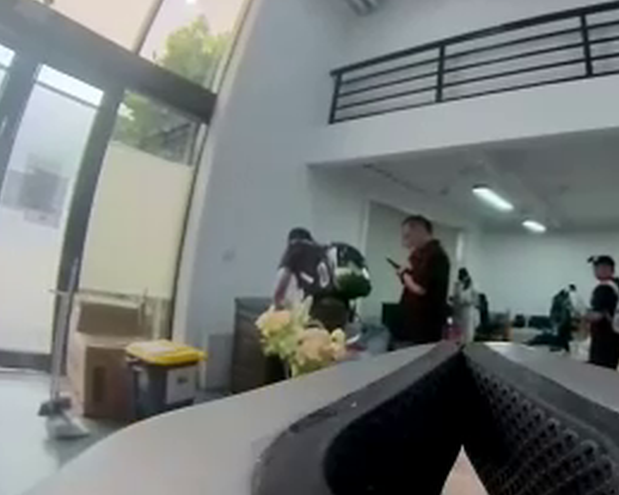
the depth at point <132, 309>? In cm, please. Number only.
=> 293.9
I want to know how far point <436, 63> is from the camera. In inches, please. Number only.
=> 127.1
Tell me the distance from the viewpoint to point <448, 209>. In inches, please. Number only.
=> 245.3
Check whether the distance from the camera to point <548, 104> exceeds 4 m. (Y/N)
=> N
